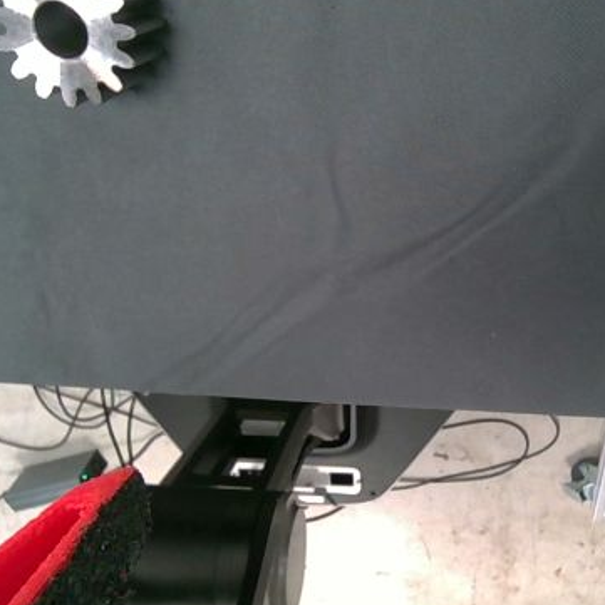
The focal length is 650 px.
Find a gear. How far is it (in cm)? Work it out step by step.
Location: (77, 17)
Edges: (6, 27), (163, 21)
Size in pixels = √((163 − 6)² + (27 − 21)²) = 157 px
Physical size ≈ 4.3 cm
Depth = focal length × physical size / size in pixels = 650 × 4.3 / 157 = 17.8 cm
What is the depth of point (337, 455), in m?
1.07
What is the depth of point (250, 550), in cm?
54.2
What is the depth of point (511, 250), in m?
0.24
